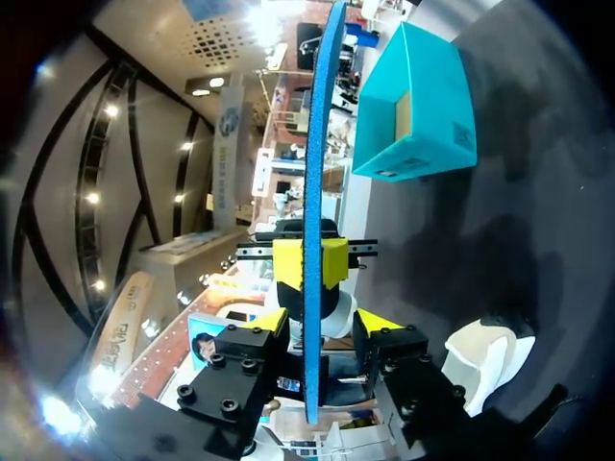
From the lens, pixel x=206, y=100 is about 4634 mm away.
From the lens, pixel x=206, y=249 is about 5144 mm away.
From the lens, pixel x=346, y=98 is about 3092 mm away.
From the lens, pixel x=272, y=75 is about 4624 mm away.
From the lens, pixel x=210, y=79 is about 4092 mm away.
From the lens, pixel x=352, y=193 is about 1298 mm away.
